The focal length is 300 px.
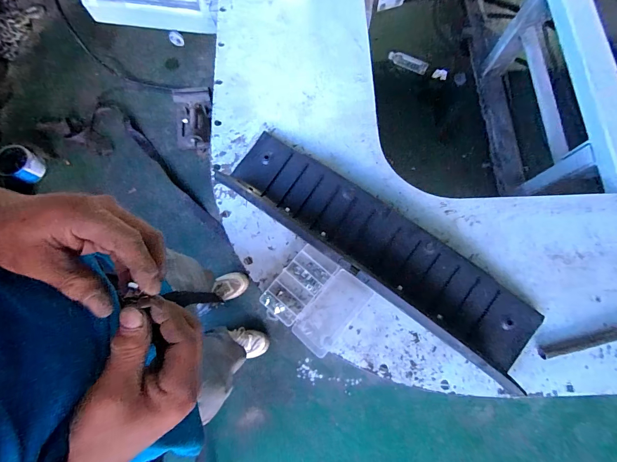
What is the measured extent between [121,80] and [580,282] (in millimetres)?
2092

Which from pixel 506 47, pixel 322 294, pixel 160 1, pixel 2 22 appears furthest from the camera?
pixel 2 22

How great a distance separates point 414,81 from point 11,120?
2.110 metres

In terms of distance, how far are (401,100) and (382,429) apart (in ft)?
5.259

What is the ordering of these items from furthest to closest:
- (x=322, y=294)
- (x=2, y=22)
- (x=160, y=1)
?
(x=2, y=22)
(x=160, y=1)
(x=322, y=294)

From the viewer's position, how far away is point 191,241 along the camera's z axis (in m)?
1.343

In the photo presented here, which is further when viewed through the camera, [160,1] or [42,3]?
[42,3]

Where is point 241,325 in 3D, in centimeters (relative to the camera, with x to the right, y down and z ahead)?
(-27.3, 39.0, 121.7)

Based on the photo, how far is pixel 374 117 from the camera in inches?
35.52

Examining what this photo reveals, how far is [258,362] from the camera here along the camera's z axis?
1.231 m

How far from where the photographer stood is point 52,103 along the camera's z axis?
5.177 ft

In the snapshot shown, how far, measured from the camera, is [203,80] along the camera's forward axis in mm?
1645

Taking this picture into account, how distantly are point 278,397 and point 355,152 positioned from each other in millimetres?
1000

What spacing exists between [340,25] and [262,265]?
854 millimetres

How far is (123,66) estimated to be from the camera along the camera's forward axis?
1.649 m

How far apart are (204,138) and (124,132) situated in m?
0.591

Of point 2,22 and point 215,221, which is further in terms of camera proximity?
point 2,22

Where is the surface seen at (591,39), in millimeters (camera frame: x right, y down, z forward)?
(996, -676, 1046)

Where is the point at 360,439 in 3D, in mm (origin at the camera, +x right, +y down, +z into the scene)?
(207, 829, 1179)

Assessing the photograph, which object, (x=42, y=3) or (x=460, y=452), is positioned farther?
(x=42, y=3)

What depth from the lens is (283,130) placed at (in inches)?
34.96

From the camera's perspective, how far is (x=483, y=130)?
149.7 cm

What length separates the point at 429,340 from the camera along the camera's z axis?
74.5 cm
